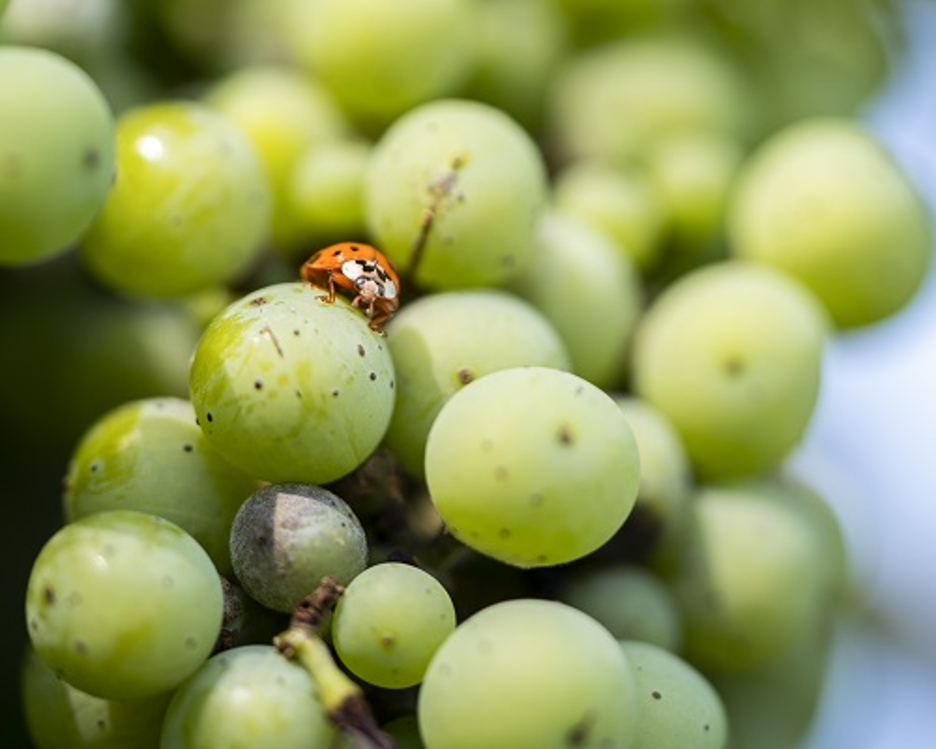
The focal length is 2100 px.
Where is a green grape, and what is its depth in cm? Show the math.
Pixel: (732, 364)
Edges: (729, 261), (736, 476)
Size in pixels = sqrt((736 - 729)^2 + (476 - 261)^2) = 215 px
True size: about 1.6 cm
Distance = focal length * true size / size in pixels = 2100 * 1.6 / 215 = 15.6 cm
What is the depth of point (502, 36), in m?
0.17
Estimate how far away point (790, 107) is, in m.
0.19
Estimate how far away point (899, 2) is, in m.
0.20
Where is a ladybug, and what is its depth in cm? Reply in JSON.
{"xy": [356, 279], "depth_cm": 13.4}
